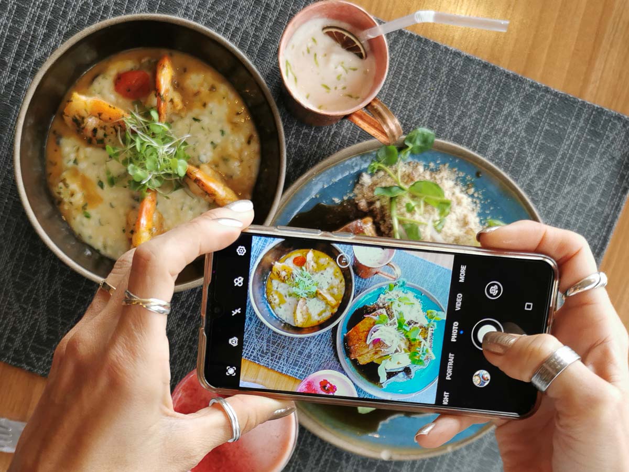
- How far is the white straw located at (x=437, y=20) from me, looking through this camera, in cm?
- The white straw located at (x=437, y=20) sits about 46.6 centimeters away.
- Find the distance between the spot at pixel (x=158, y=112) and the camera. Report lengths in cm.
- Looks like 47.8 centimeters.
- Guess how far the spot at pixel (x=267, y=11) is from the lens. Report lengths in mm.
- Somewhere near 500 millimeters.
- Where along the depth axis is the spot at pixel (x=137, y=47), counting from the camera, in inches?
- Its depth is about 19.0 inches.
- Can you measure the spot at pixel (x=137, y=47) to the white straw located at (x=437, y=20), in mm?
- My estimate is 190 millimeters.
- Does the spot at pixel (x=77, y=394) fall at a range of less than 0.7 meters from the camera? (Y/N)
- Y.
